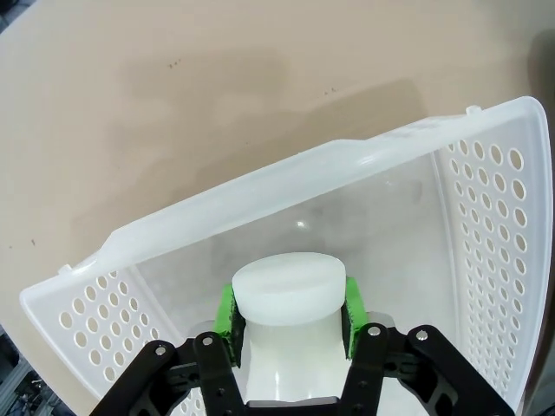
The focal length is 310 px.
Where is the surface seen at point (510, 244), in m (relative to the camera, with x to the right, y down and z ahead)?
(0.100, 0.014, 0.108)

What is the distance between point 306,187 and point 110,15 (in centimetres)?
14.5

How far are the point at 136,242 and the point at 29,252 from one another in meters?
0.17

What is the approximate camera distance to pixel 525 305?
10.3 cm

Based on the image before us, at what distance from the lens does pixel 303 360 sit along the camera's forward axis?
4.89 inches

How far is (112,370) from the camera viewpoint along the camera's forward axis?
13.1 centimetres

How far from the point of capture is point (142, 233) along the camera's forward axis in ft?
0.28

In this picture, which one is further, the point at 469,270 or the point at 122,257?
the point at 469,270

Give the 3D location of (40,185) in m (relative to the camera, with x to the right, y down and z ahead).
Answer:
(-0.150, -0.017, 0.160)

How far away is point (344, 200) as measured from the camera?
0.16m

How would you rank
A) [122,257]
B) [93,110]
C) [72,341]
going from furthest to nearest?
1. [93,110]
2. [72,341]
3. [122,257]

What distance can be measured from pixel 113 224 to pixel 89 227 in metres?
0.02

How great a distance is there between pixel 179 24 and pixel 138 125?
0.183 feet

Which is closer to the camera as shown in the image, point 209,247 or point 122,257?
point 122,257

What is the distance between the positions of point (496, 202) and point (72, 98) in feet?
0.71

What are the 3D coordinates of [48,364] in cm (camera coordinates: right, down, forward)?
(-22.1, 14.7, 22.0)

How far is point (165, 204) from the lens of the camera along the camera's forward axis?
0.534 ft

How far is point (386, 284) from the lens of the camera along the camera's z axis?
0.17 m

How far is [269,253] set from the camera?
168mm

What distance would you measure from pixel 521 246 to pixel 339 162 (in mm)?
89

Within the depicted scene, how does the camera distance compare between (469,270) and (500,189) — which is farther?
(469,270)

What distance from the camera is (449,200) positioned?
0.15 m

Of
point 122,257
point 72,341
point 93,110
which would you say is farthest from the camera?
point 93,110
